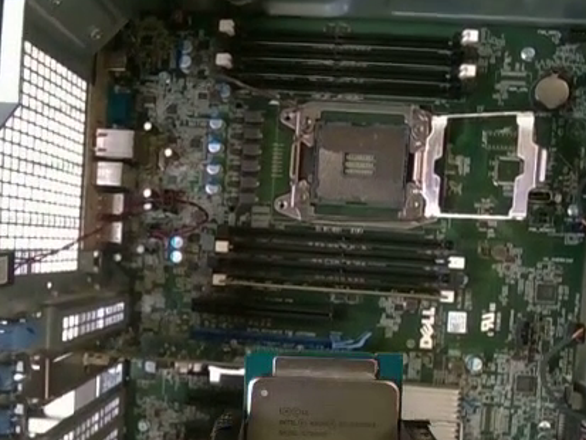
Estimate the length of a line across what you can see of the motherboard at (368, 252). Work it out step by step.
Real size ~ 30.3 cm
Edge pixels: (100, 240), (582, 262)
Size in the image = sqrt((582 - 100)**2 + (262 - 240)**2) = 483 px
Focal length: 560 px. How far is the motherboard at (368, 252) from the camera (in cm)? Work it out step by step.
Distance = focal length * real size / size in the image = 560 * 30.3 / 483 = 35.1 cm
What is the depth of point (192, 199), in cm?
36.3
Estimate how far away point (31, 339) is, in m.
0.26
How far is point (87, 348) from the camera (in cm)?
30.7
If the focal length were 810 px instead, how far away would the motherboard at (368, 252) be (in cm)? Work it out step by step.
Distance = focal length * real size / size in the image = 810 * 30.3 / 483 = 50.8 cm
